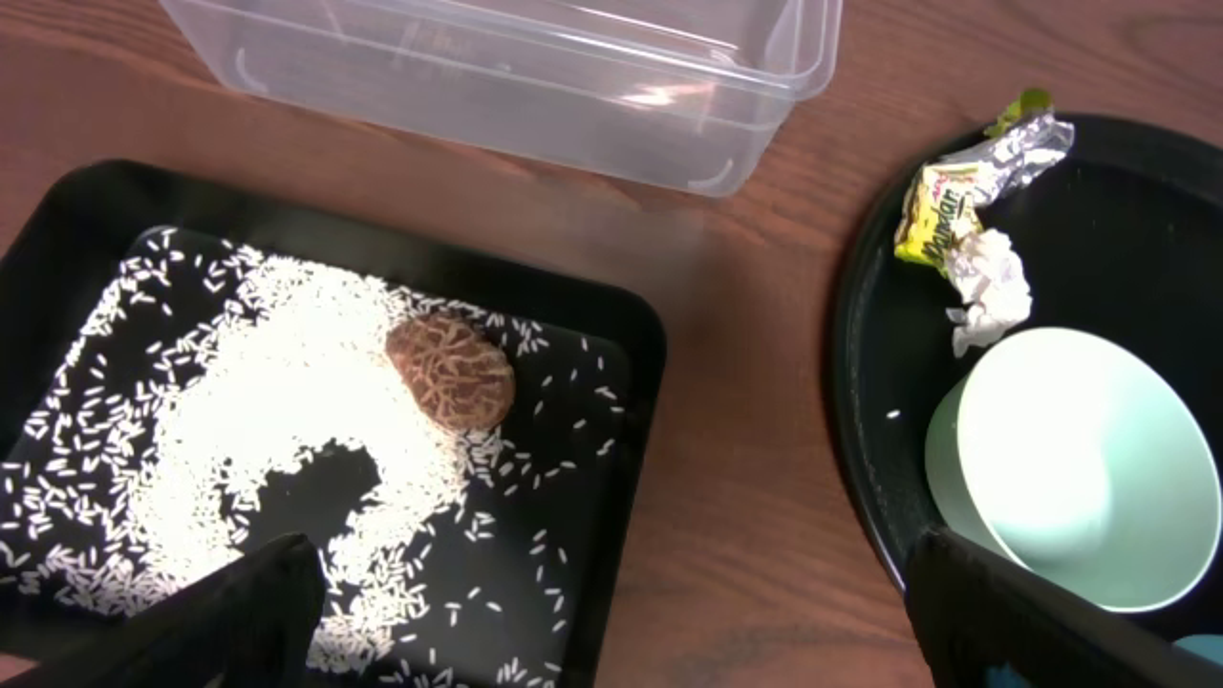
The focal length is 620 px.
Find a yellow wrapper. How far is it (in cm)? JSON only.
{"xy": [941, 220], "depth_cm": 32.3}
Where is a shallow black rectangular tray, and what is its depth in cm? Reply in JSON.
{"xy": [111, 199], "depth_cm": 28.0}
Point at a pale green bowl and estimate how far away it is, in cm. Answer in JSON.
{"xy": [1072, 476], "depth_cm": 30.0}
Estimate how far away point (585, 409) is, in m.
0.292
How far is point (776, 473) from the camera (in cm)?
29.5
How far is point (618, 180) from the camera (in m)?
0.340
